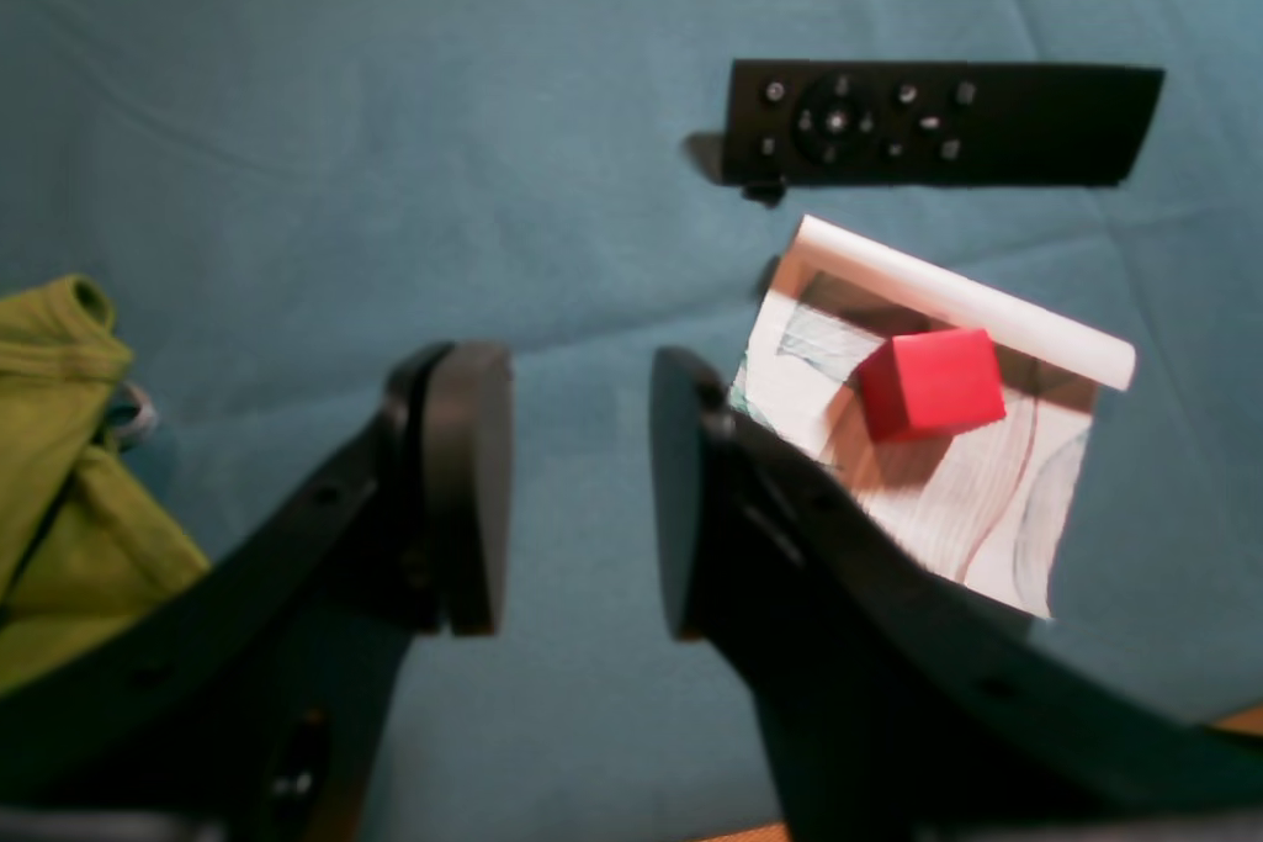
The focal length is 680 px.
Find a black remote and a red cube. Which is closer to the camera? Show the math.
Black remote: at (833, 123), depth ≈ 24.0 cm
Red cube: at (932, 372), depth ≈ 21.0 cm
Depths: 21.0 < 24.0
Closer: red cube
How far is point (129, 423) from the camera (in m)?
0.23
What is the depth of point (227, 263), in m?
0.25
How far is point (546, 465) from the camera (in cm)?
23.3
